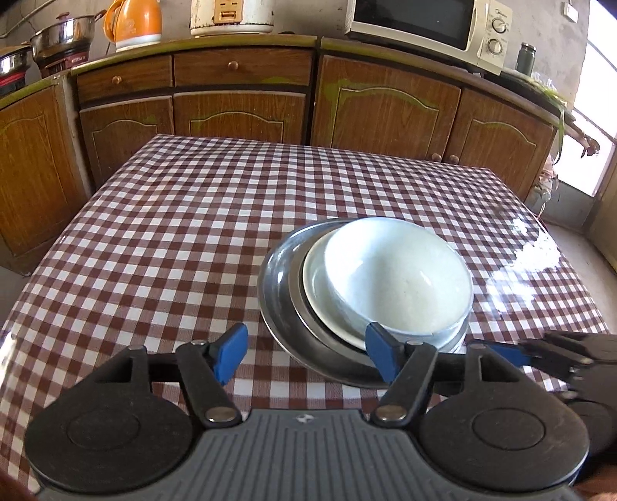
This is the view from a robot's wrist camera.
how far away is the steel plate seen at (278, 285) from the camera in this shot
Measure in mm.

Approx. 257 mm

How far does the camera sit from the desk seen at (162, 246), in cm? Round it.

Approx. 31 cm

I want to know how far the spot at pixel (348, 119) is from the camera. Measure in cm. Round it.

Approx. 65 cm

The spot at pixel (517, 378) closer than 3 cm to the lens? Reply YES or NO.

NO

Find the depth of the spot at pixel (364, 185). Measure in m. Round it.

Approx. 0.46 m

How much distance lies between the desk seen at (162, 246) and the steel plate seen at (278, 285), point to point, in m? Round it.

Approx. 0.16 m

